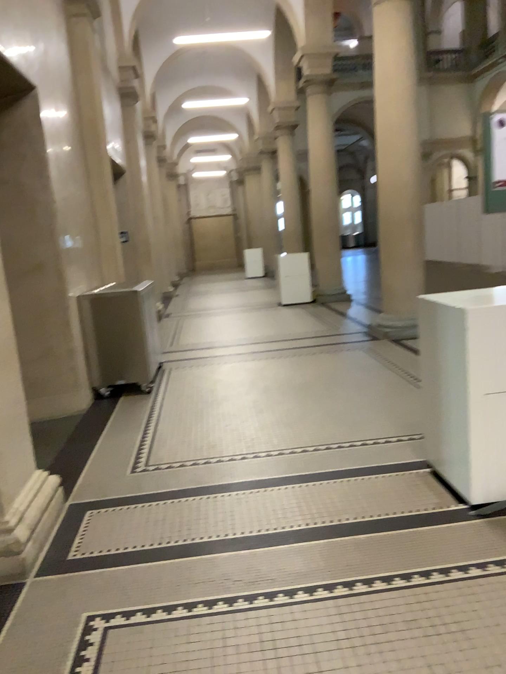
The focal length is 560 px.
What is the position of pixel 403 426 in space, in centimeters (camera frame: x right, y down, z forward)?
(103, 63, 391)

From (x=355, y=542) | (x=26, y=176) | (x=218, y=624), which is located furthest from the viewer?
(x=26, y=176)

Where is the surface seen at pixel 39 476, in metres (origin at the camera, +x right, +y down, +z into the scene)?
(-1.13, 0.75, 2.97)

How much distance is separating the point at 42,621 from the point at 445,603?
5.04ft

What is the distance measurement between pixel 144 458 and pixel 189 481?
54cm

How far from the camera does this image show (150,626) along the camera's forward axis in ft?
6.91

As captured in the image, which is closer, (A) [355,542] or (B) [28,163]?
(A) [355,542]

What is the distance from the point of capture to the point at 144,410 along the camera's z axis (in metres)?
4.75

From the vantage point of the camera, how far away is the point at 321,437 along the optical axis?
3848mm

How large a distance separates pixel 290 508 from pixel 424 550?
745mm

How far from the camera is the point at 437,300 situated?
2.89m

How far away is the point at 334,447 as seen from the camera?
3658 mm

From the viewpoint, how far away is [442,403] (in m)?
2.95

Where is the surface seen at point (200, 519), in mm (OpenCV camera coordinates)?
(-274, 937, 2873)

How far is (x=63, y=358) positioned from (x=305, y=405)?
2.17 meters

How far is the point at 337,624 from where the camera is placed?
2.02m

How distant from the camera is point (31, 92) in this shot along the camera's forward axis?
461 centimetres

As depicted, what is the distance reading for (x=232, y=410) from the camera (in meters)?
4.55

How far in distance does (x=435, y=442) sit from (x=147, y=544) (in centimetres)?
167

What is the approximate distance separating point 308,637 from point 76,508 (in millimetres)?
1609

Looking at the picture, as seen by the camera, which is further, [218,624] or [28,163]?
[28,163]

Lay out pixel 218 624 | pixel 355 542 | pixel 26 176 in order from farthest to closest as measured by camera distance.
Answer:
pixel 26 176, pixel 355 542, pixel 218 624
